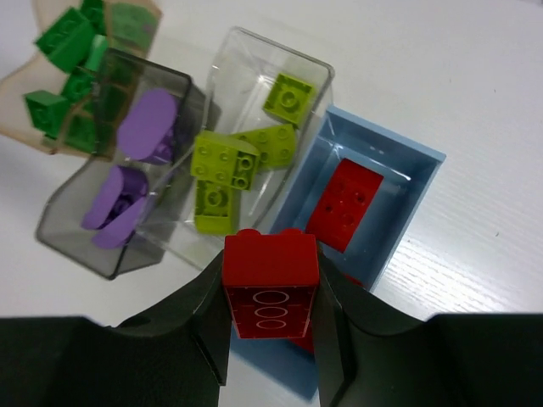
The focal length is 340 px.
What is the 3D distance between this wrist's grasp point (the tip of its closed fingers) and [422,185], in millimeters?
109

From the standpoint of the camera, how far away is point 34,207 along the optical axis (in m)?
0.34

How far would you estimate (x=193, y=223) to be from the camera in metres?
0.30

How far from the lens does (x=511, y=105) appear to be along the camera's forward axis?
0.801 feet

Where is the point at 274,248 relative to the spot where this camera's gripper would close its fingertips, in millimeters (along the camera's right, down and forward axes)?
(2, -8, -35)

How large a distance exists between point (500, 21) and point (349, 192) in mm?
176

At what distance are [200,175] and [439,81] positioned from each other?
197 millimetres

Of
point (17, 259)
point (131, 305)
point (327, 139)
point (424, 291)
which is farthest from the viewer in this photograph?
point (17, 259)

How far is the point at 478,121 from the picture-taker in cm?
24.9

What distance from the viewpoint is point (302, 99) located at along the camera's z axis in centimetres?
26.1

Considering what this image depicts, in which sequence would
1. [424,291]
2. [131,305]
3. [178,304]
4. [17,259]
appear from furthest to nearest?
[17,259]
[131,305]
[424,291]
[178,304]

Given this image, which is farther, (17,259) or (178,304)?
(17,259)

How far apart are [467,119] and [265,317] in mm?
219

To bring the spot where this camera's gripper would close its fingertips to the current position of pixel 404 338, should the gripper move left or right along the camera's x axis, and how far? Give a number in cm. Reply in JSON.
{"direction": "right", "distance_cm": 1.9}

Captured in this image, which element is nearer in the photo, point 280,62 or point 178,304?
point 178,304

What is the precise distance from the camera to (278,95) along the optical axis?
0.877 feet

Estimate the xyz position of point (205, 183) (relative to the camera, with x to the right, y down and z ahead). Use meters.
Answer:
(-0.059, -0.020, 0.274)

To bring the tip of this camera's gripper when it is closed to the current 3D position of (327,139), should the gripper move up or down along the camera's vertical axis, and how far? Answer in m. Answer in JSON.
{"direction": "up", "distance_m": 0.069}

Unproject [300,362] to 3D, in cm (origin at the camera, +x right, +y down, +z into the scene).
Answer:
(1.6, 10.9, 23.3)

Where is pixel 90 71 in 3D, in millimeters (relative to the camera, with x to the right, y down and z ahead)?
(-167, -122, 295)

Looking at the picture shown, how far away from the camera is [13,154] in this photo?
1.136 ft

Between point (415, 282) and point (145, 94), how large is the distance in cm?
26.3

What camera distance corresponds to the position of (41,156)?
33.8cm

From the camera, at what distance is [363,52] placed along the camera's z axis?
269 millimetres

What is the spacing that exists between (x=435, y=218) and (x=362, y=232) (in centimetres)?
5.6

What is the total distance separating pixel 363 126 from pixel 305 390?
16.4 centimetres
